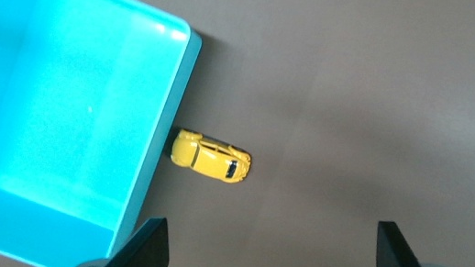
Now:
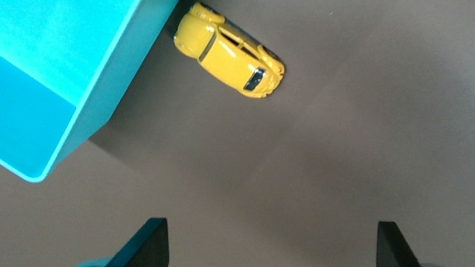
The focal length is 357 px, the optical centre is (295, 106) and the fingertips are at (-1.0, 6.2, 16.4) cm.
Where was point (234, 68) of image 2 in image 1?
[216, 165]
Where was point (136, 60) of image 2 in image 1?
[148, 178]
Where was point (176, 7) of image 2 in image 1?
[168, 136]
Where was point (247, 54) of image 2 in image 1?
[222, 154]
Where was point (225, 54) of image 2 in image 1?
[207, 158]
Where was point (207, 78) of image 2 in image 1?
[199, 178]
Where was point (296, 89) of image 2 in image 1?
[262, 168]
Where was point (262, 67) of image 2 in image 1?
[234, 159]
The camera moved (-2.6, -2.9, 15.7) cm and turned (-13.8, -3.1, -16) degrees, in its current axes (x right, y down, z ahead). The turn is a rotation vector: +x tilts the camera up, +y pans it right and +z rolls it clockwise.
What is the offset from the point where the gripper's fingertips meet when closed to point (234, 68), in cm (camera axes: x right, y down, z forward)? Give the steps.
In image 1: (216, 165)
Lens distortion: small, but the parallax is too slight for a reliable depth
Depth ~ 31.1 cm
Right of the camera = (x - centre x) * depth / focal length = (234 - 295) * 31.1 / 357 = -5.3 cm
Down from the camera = (y - centre y) * depth / focal length = (68 - 106) * 31.1 / 357 = -3.3 cm
Offset = (right, down, depth) - fingertips = (-5.3, -3.3, 31.1) - (-1.0, 6.2, 16.4) = (-4.3, -9.5, 14.7) cm
Between the fingers? no
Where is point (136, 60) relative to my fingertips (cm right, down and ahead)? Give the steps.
In image 1: (148, 178)
Lens distortion: small
Without the rotation = (148, 178) rotated by (13.8, 3.1, 16) degrees = (169, 52)
Parallax in x = 169 - 136 = 33 px
Pixels from centre = 169 - 295 = -126 px
Depth = (focal length * move right - pixels from centre * move ahead) / parallax = (357 * (-2.6) - (-126) * 15.7) / 33 = (-928.2 - (-1978.2)) / 33 = 1050 / 33 = 31.8 cm
Right of the camera ~ -14.3 cm
Down from the camera ~ -4.2 cm
Offset = (right, down, depth) - fingertips = (-14.3, -4.2, 31.8) - (-1.0, 6.2, 16.4) = (-13.3, -10.4, 15.4) cm
Between the fingers? no
